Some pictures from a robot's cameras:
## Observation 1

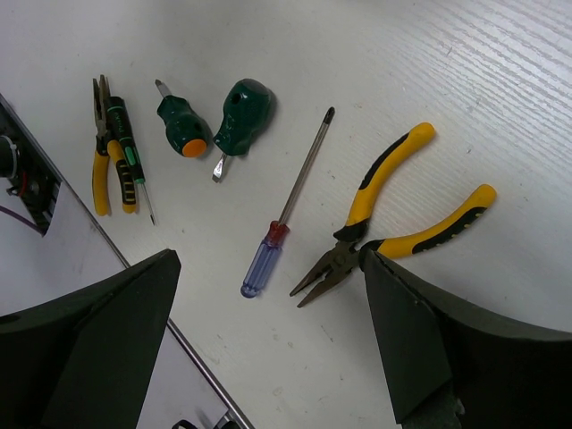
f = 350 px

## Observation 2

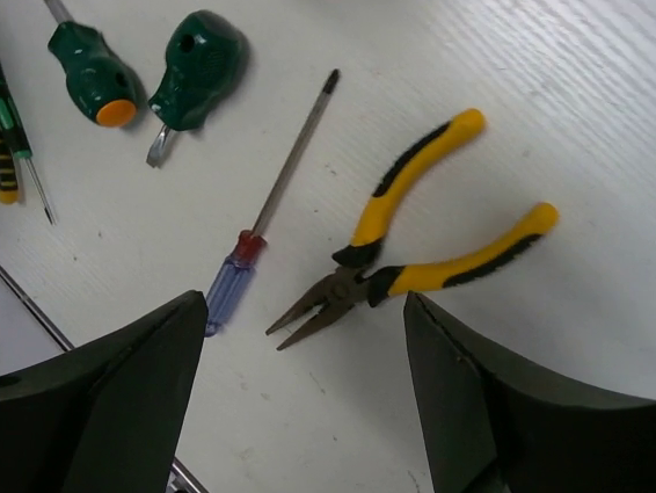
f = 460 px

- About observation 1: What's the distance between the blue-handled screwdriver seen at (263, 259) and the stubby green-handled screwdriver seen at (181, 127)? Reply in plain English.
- 13.4 centimetres or so.
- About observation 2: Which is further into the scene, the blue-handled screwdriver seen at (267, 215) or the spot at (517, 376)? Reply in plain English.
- Farther: the blue-handled screwdriver seen at (267, 215)
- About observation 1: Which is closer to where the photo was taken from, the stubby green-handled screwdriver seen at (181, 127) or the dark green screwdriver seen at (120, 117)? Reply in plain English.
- The nearer one is the stubby green-handled screwdriver.
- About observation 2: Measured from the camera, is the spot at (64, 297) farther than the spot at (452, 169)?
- yes
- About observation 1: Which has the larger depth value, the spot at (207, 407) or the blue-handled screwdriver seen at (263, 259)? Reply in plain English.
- The spot at (207, 407) is further.
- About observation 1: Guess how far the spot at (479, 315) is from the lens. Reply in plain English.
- I'd say 8.3 centimetres.
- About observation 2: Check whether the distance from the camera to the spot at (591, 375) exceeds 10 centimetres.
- yes
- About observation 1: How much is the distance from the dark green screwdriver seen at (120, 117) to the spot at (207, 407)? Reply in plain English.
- 33.0 centimetres
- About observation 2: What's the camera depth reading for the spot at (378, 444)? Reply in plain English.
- Maybe 26.5 centimetres.
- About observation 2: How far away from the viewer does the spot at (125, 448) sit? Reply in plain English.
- It's roughly 9.0 centimetres from the lens.
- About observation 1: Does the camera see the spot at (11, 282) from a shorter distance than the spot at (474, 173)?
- no
